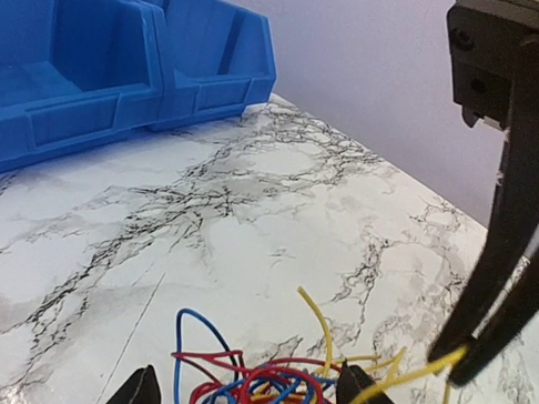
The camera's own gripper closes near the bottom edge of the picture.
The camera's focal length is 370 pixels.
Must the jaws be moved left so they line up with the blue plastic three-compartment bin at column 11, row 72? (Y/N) Y
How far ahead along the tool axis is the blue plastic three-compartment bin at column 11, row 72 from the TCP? Roughly 31.8 centimetres
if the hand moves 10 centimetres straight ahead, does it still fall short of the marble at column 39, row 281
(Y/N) N
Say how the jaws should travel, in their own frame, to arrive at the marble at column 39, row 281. Left: 11.4 centimetres, down: 3.3 centimetres, forward: 8.1 centimetres
